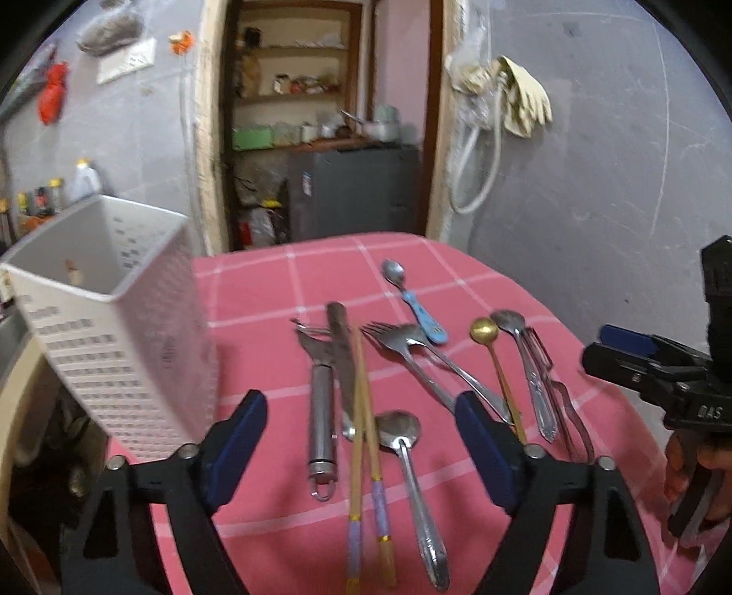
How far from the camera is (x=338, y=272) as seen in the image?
35.5cm

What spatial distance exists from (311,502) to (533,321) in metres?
0.282

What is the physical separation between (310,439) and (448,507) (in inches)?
3.83

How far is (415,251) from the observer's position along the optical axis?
402 mm

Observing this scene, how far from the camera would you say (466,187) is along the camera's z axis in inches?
31.89

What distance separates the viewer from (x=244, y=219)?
1.488m

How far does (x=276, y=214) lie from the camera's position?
162.5cm

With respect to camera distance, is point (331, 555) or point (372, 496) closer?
point (331, 555)

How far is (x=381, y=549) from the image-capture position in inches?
4.43

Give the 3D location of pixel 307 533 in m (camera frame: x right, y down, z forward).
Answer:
(-0.030, 0.120, 0.122)

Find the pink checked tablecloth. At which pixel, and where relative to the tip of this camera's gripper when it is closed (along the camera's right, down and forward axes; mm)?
(256, 293), offset (-124, -65, 187)

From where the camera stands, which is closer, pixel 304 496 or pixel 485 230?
pixel 304 496

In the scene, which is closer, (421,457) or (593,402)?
(421,457)

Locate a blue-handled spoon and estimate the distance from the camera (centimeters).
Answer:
[414,302], 30.7 centimeters

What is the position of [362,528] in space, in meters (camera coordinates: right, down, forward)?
(0.000, 0.116, 0.125)

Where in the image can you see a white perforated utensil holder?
(110, 321)

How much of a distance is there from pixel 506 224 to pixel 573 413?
74.2 cm

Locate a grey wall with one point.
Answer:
(618, 183)

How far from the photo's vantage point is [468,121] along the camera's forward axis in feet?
1.966

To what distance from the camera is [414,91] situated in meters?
1.019

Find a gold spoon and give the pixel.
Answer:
(497, 366)

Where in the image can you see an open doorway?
[330,137]

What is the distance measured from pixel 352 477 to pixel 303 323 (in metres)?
0.168
